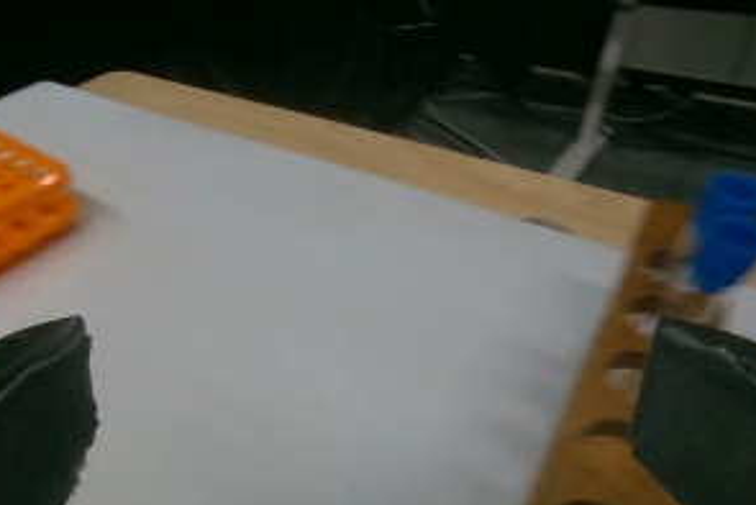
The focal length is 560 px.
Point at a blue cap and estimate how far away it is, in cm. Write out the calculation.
Pixel: (734, 237)
Opposite edges: (701, 226), (746, 271)
Apparent span = sqrt((746 - 701)**2 + (271 - 226)**2) = 64 px
Actual span ~ 1.7 cm
Distance = focal length * actual span / apparent span = 560 * 1.7 / 64 = 14.9 cm
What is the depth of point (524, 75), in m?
1.52
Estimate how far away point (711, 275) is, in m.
0.16
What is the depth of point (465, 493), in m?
0.24
